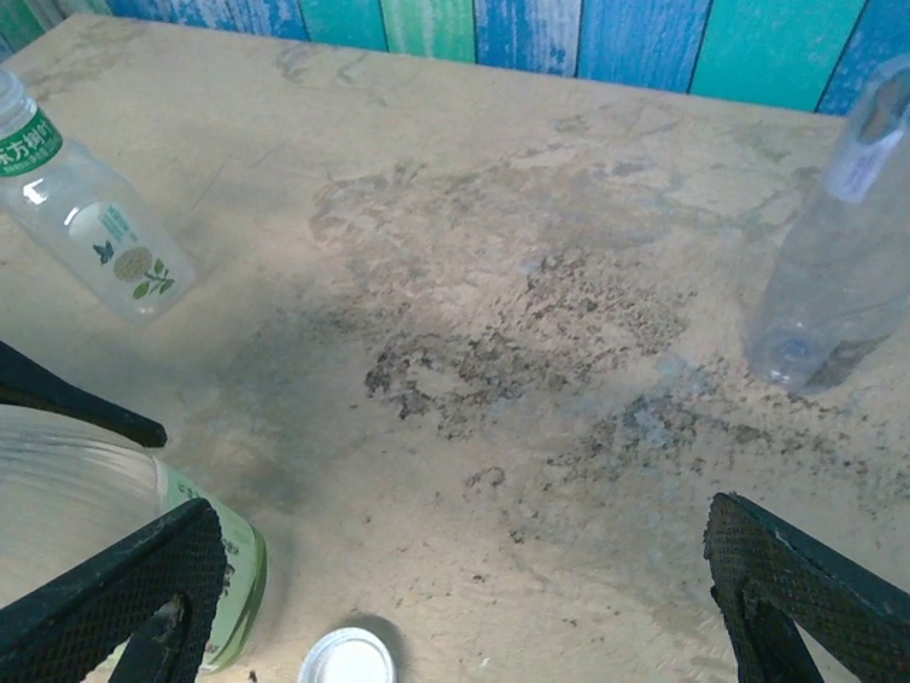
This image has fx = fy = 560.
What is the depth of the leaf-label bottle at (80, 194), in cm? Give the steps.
Actual span ≈ 5.6 cm
Endpoints: (36, 241), (108, 165)
Span in the image = sqrt((108 - 36)^2 + (241 - 165)^2) = 105 px
Distance from the camera = focal length * actual span / span in the image = 560 * 5.6 / 105 = 29.9 cm
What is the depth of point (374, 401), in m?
0.32
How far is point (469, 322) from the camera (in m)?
0.34
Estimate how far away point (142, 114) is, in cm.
51.2
